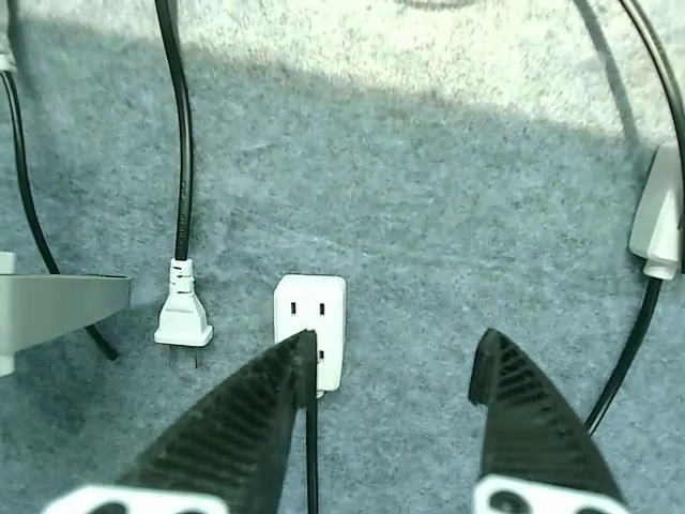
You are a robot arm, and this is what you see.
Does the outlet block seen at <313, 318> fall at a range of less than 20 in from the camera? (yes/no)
yes
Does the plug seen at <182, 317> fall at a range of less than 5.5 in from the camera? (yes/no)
no
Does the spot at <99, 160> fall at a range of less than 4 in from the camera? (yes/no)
no
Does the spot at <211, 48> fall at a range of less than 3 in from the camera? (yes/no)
no
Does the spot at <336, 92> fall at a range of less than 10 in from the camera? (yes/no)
yes
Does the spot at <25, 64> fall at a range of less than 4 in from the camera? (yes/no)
no
